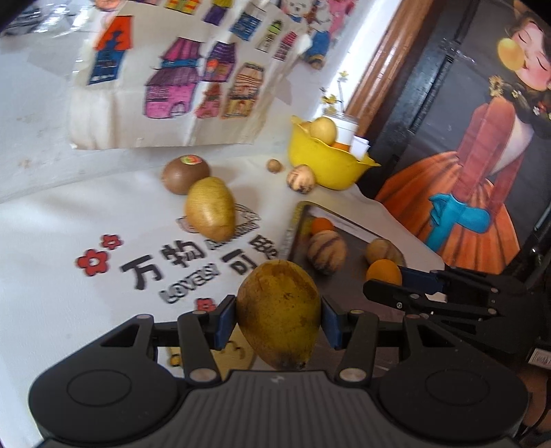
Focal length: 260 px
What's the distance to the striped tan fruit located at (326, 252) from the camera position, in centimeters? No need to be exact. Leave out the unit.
29
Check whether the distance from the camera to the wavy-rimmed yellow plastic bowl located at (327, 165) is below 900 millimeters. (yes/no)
yes
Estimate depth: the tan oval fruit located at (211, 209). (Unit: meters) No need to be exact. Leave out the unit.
0.24
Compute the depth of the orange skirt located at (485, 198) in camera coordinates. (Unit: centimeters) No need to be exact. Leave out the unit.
66
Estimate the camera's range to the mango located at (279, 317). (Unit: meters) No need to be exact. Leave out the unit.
0.12
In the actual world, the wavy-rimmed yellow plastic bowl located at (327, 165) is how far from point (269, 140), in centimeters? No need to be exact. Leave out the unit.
15
